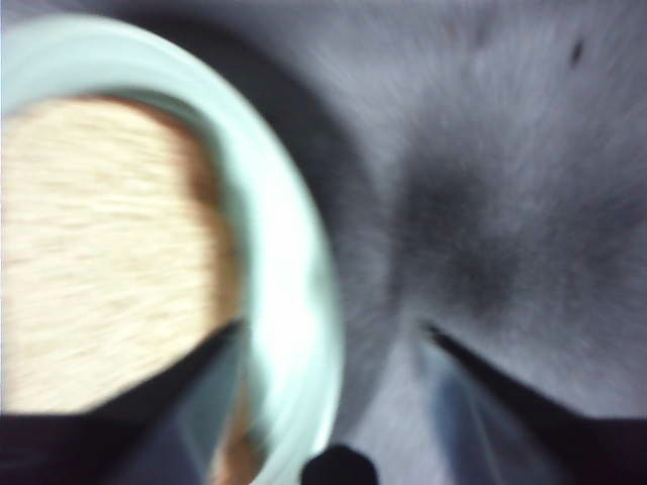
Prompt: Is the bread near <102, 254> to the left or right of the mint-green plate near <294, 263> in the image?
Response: Left.

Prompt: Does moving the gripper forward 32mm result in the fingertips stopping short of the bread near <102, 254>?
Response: Yes.

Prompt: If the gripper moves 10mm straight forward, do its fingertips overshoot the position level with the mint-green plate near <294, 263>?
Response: No.

